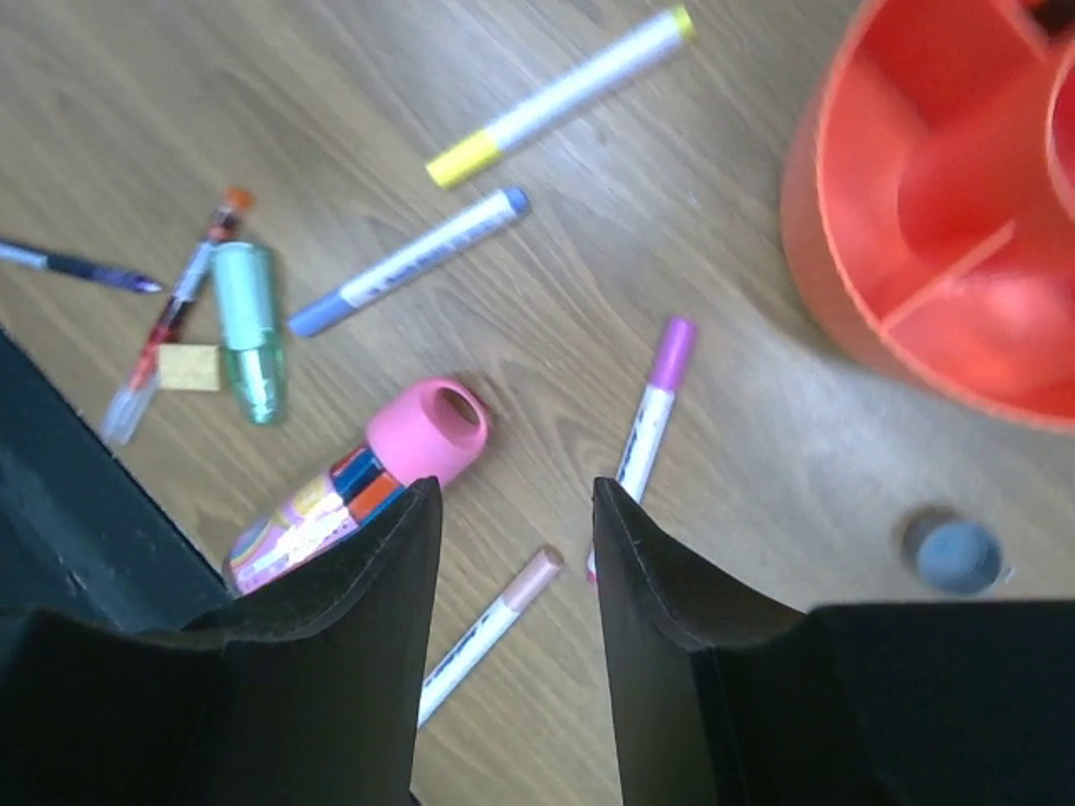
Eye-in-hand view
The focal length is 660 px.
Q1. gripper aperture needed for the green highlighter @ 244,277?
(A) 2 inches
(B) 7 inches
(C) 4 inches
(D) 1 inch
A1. (D)

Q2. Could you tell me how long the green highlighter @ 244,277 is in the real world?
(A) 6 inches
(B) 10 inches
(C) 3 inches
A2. (C)

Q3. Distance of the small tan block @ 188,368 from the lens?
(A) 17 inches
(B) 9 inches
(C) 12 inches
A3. (C)

